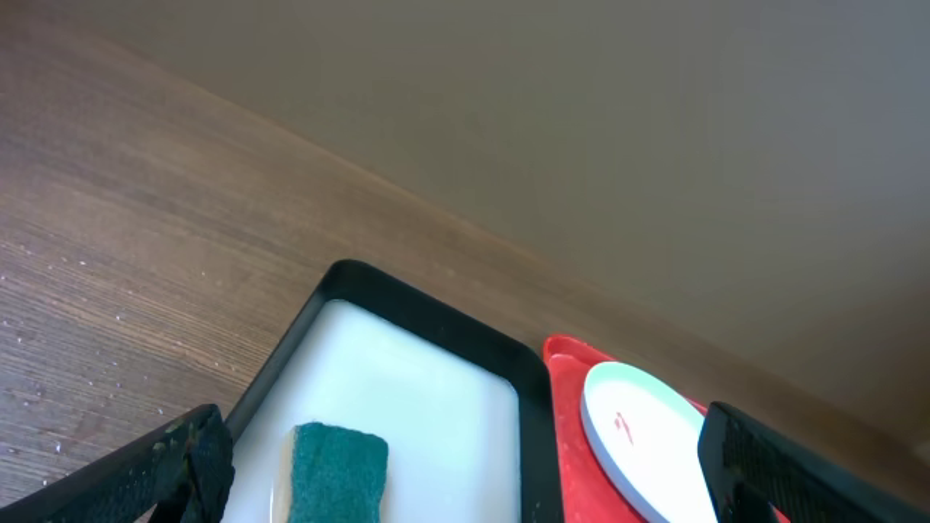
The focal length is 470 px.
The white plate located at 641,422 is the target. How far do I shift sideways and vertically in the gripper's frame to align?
16.8 centimetres to the right; 26.2 centimetres down
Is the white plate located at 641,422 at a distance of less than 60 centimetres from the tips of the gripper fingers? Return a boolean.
true
